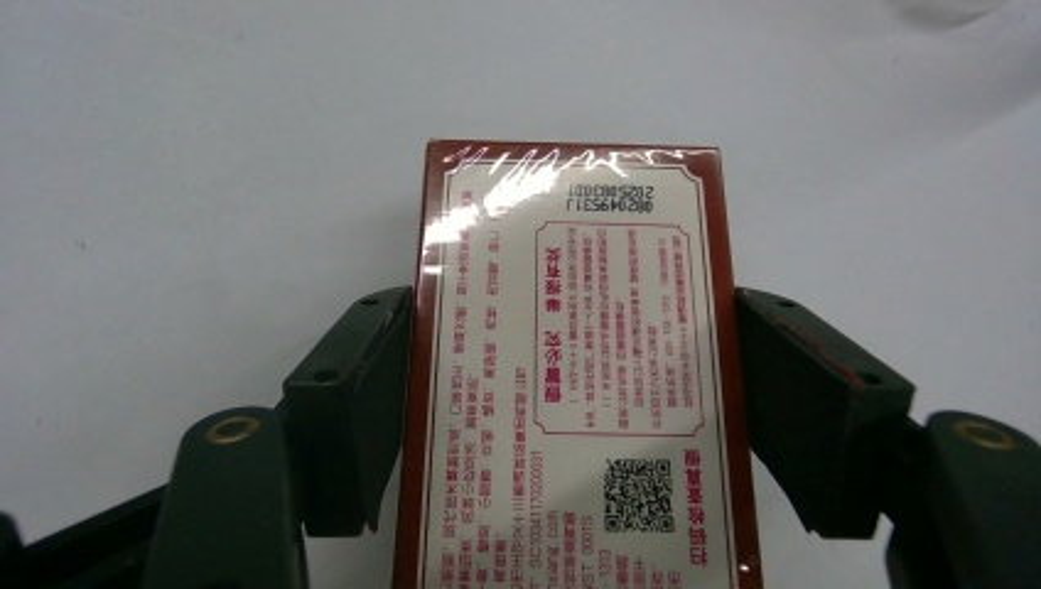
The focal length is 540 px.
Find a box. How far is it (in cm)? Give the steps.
Position in the image: (575, 474)
Edge pixels: (413, 364), (737, 364)
Apparent size = 737 - 413 = 324 px
Real size ≈ 5.3 cm
Distance from the camera = focal length · real size / apparent size = 540 · 5.3 / 324 = 8.8 cm
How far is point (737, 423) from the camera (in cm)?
8.4
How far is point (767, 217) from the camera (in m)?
0.142
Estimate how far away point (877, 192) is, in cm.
14.6
